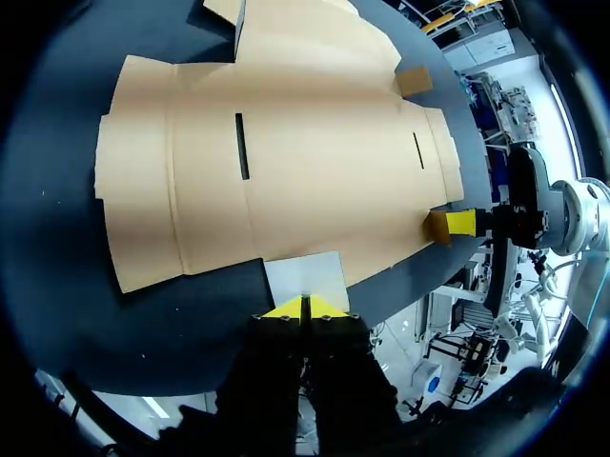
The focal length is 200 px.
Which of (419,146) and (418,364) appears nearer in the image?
(419,146)

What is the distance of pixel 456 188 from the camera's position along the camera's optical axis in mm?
217

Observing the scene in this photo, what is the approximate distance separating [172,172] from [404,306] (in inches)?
9.00

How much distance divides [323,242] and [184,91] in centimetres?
13.7

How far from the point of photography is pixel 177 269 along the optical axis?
0.091 m

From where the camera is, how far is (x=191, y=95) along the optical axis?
0.302 feet

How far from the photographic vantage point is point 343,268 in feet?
0.451

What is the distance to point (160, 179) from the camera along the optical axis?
0.286ft

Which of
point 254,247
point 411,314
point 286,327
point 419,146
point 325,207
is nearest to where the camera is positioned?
point 286,327

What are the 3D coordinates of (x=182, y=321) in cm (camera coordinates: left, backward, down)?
(7.3, -9.1, 5.7)

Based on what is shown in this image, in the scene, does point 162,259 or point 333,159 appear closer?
point 162,259

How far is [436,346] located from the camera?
62.17 inches

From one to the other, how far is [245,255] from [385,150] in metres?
0.146

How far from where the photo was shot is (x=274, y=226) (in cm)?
11.7

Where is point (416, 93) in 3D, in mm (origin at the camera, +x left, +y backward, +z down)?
(-129, -175, -154)

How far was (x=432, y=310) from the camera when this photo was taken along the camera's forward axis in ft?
4.487

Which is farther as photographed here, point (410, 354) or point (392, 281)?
point (410, 354)

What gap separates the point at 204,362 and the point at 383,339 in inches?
61.69

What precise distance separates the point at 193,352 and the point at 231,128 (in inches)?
5.57

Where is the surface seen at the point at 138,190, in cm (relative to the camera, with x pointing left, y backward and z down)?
(9.3, -8.2, -1.8)

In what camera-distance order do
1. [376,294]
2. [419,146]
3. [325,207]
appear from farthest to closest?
[419,146]
[376,294]
[325,207]

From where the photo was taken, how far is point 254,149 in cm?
11.3

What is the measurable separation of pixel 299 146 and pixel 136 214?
110mm
